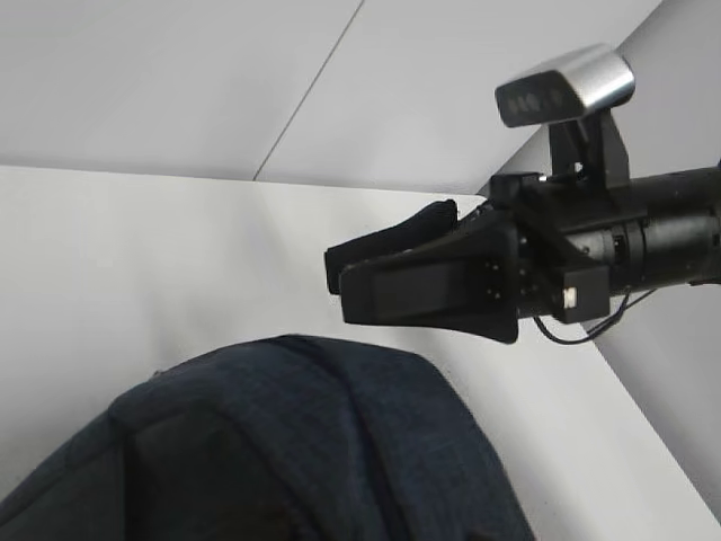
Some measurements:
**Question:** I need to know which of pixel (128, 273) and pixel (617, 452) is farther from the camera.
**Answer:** Pixel (617, 452).

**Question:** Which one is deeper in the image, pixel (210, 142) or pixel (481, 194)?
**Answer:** Pixel (481, 194).

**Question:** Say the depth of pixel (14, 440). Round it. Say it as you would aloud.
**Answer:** Twelve inches.

